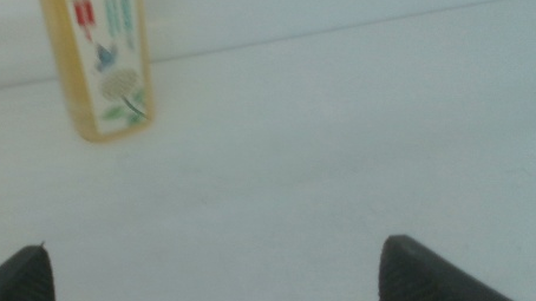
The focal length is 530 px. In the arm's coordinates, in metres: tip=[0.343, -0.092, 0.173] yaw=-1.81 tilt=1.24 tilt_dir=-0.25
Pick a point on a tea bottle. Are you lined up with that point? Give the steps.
Tea bottle: at (93, 38)
Spot straight below the gripper: below the picture
Offset right in the picture ≈ -0.064 m
Offset up in the picture ≈ 0.222 m
Picture right, in the arm's axes = (cos(yaw), sin(yaw)) = (cos(-1.81), sin(-1.81)) = (-0.237, -0.972)
Picture up, in the arm's axes = (-sin(yaw), cos(yaw)) = (0.972, -0.237)
Move = offset right × picture right + offset up × picture up = -0.064 × (-0.237, -0.972) + 0.222 × (0.972, -0.237) = (0.231, 0.010) m
Target = tip + move = (0.343, -0.092) + (0.231, 0.010) = (0.574, -0.082) m
Distance to move = √(0.231² + 0.010²) = 0.231 m
Lined up (within 0.02 m)? 0.231 ≥ 0.02, so no
